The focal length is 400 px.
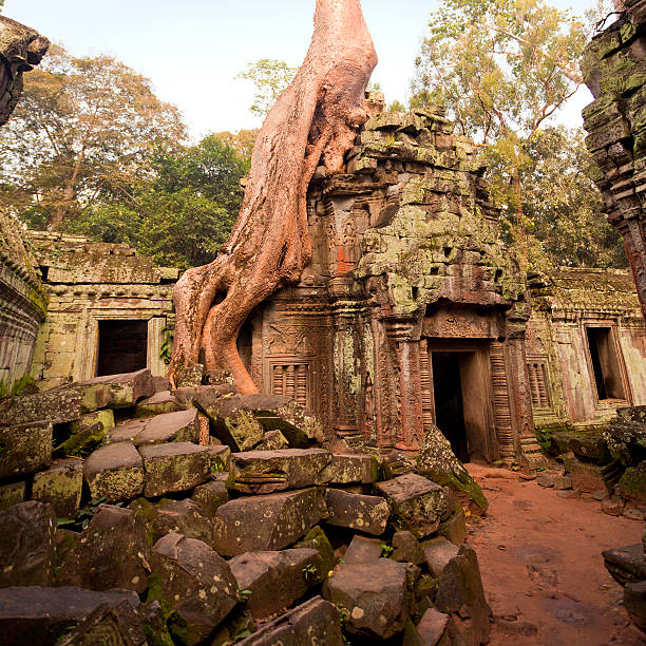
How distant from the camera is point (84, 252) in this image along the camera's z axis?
25.6 feet

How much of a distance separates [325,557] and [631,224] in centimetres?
459

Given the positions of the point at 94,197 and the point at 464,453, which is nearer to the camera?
the point at 464,453

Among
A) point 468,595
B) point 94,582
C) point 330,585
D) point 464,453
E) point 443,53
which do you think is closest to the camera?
point 94,582

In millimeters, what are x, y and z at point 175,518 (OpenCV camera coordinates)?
(-881, 1172, 2400)

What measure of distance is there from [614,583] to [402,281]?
4.57 meters

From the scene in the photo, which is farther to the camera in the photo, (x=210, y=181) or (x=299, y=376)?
(x=210, y=181)

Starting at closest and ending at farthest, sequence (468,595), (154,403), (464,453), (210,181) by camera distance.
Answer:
1. (468,595)
2. (154,403)
3. (464,453)
4. (210,181)

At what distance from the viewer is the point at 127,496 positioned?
2.43 meters

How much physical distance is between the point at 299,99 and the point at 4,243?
6.84 meters

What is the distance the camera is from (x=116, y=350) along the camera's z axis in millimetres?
11438

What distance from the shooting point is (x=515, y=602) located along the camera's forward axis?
11.1 ft

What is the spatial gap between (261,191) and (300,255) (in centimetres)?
152

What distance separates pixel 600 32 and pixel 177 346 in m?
7.16

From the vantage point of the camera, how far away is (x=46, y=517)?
6.23ft

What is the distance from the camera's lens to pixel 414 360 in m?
6.74

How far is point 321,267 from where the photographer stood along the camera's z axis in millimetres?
8281

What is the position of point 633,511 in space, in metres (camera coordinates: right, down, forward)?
(3.98, 2.41, 5.14)

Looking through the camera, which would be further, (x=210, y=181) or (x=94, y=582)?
(x=210, y=181)

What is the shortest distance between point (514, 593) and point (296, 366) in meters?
5.01

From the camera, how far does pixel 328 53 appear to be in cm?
966

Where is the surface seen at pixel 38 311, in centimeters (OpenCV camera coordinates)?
(-466, -18, 657)

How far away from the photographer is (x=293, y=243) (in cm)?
773
